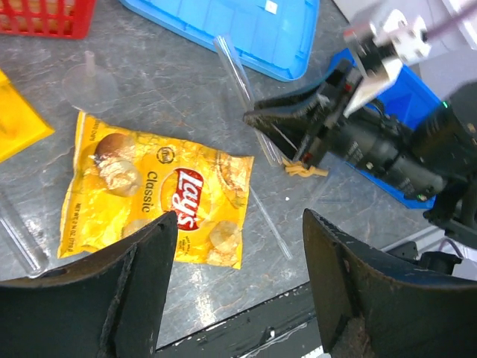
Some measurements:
How far in the gripper's pointing direction does the blue plastic compartment tray near (272, 42) lie beyond the fingertips?
[1] 19.4 centimeters [2] 42.2 centimeters
Answer: 2
Sideways move to line up with the chips bag near (133, 177), please.
[1] 13.7 centimeters right [2] 13.7 centimeters left
Answer: 2
In the approach direction, what's the distance between the fingertips and the chips bag near (133, 177)?
[1] 16.2 centimeters [2] 58.6 centimeters [3] 8.5 centimeters [4] 30.8 centimeters
Answer: 1
Determine the axial distance between the fingertips and the red basket near (60, 19).
[1] 24.8 centimeters [2] 13.4 centimeters
Answer: 1
Estimate the left/right move needed to align the gripper with the red basket near (60, 19).
[1] 19.0 centimeters right [2] 19.0 centimeters left
Answer: 2
